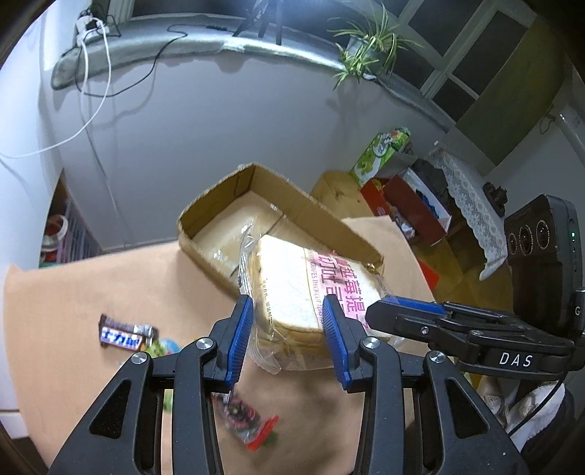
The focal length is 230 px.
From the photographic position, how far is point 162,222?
2.638ft

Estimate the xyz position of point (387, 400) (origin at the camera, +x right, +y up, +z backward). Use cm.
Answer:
(2.8, -4.4, -4.7)

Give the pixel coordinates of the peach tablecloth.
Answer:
(73, 285)

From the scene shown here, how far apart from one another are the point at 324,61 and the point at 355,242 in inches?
19.87

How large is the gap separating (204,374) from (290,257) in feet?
0.298

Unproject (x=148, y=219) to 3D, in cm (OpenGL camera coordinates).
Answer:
(-54.2, 9.2, -75.0)

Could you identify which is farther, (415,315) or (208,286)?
(208,286)

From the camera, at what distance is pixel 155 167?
56.8cm

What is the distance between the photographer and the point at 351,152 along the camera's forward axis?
33.31 inches

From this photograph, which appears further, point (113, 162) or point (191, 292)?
point (113, 162)

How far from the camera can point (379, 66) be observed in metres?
0.467

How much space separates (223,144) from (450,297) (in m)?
1.116

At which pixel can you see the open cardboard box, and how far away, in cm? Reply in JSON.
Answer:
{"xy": [216, 216], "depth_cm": 32.8}

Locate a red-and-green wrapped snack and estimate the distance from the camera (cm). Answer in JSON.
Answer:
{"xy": [249, 426], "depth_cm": 18.1}

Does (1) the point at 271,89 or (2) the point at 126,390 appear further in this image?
(1) the point at 271,89

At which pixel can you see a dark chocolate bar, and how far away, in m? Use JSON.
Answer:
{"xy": [124, 334], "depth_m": 0.190}

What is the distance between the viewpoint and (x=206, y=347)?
72 mm

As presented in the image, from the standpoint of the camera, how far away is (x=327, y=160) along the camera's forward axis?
845 mm

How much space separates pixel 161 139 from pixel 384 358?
66.1 centimetres

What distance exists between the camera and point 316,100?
570 millimetres

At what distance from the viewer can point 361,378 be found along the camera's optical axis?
0.061m
